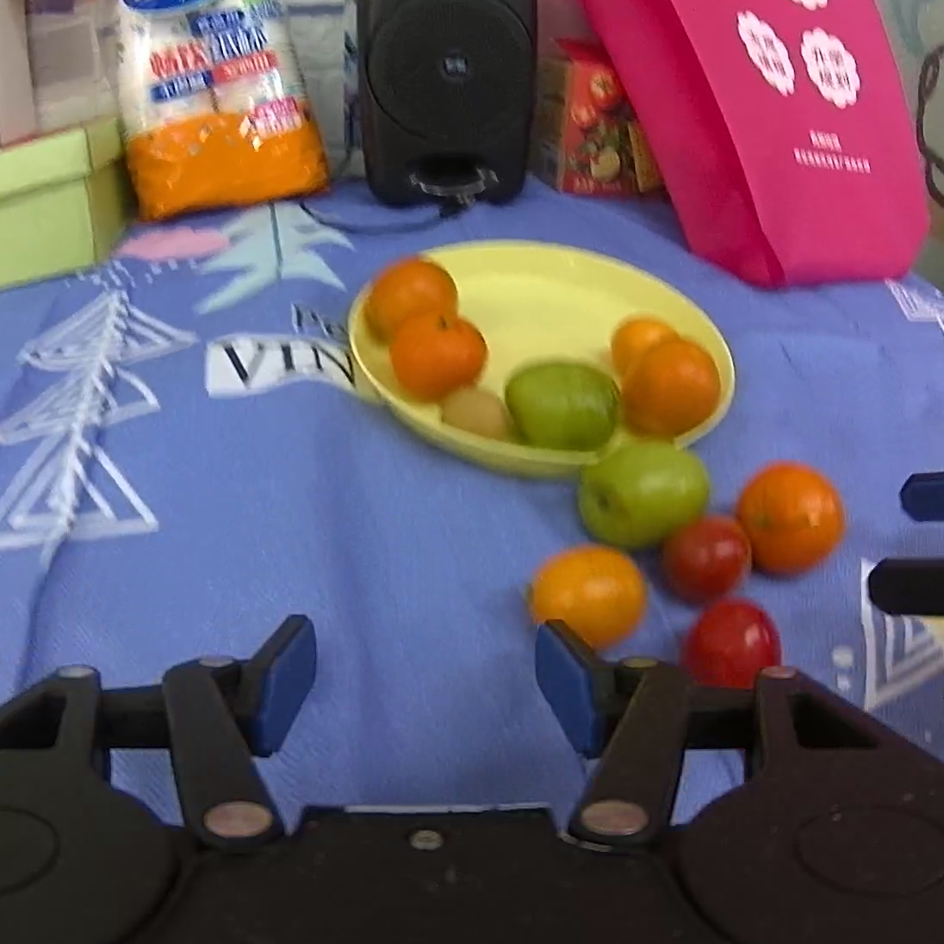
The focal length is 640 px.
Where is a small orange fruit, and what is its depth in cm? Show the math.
Pixel: (593, 590)
Endpoints: (539, 568), (641, 616)
Size in the image = √((641 − 539)² + (616 − 568)²) = 113 px
Real size ≈ 3.3 cm
Distance = focal length × real size ÷ size in the image = 640 × 3.3 ÷ 113 = 18.7 cm
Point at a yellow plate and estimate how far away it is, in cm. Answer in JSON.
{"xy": [536, 298], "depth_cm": 34.4}
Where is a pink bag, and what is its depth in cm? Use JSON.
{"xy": [742, 26], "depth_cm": 34.7}
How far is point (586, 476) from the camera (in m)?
0.210
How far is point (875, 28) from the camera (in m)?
0.366
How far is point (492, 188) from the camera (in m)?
0.437
